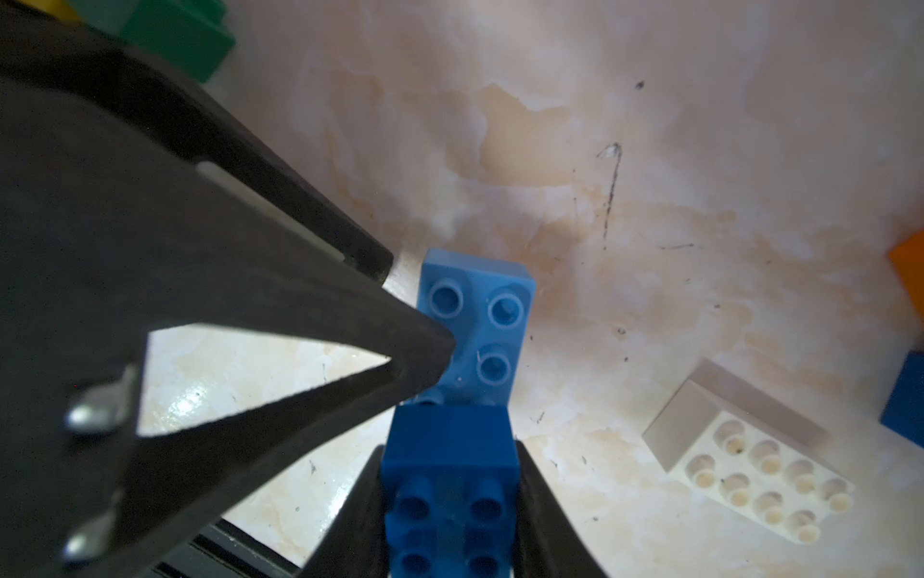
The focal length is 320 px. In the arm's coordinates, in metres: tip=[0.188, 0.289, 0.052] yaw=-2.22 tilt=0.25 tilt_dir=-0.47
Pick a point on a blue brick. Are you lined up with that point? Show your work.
Blue brick: at (450, 464)
Where the gripper would land: (454, 465)
Error right in the picture: about 0.000 m
Error up in the picture: about 0.016 m
Picture right, in the arm's axes = (cos(yaw), sin(yaw)) = (cos(-2.22), sin(-2.22)) = (-0.605, -0.797)
Picture up, in the arm's axes = (-sin(yaw), cos(yaw)) = (0.797, -0.605)
Move = error right * picture right + error up * picture up = 0.000 * (-0.605, -0.797) + 0.016 * (0.797, -0.605) = (0.013, -0.010) m
Target = tip + move = (0.188, 0.289) + (0.013, -0.010) = (0.201, 0.279) m
Length of the move = sqrt(0.013^2 + (-0.010)^2) = 0.016 m
Lined up (within 0.02 m)? 0.016 < 0.02, so yes
